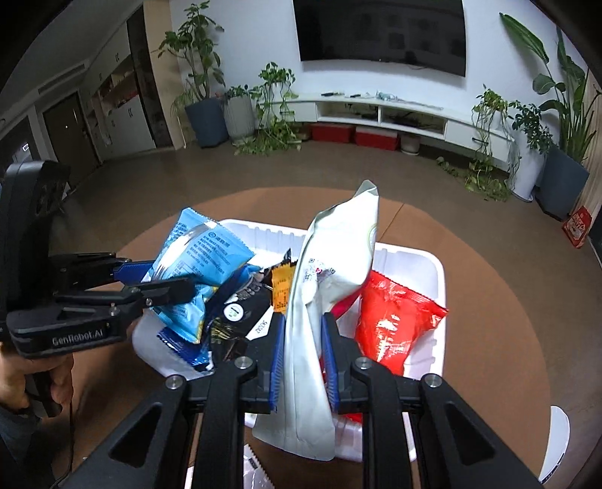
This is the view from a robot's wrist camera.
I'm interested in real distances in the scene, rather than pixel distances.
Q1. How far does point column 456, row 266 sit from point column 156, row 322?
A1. About 35.4 cm.

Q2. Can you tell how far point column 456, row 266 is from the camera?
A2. About 24.9 cm.

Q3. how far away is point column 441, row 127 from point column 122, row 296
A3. About 227.4 cm.

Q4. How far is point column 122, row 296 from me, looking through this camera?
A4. About 10.3 cm.

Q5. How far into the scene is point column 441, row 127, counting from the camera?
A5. About 150.4 cm.

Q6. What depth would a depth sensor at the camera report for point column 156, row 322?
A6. About 19.6 cm.

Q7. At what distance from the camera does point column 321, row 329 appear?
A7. About 11.0 cm.

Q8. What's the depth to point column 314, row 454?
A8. About 8.0 cm.

